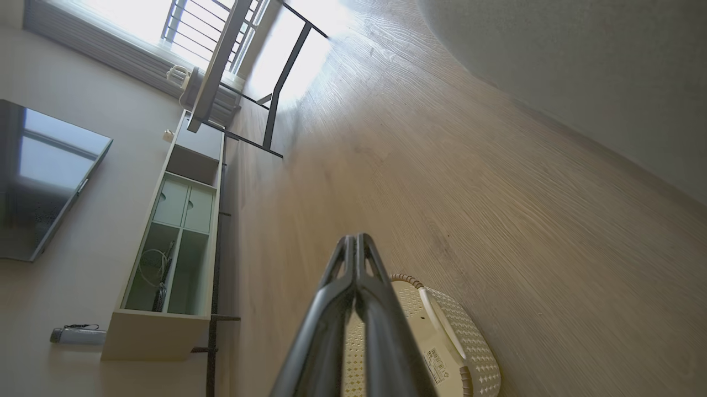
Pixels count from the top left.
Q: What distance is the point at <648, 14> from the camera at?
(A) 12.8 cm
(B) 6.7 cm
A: (A)
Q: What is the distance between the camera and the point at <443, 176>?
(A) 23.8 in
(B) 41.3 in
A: (A)
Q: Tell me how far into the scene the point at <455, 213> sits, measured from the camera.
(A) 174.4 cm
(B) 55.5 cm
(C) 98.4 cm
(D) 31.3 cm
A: (B)
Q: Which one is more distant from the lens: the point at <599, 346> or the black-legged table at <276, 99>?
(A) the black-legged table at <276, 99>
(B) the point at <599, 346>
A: (A)
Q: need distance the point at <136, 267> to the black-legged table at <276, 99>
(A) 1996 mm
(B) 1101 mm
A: (B)
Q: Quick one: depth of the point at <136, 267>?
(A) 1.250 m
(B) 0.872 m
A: (A)
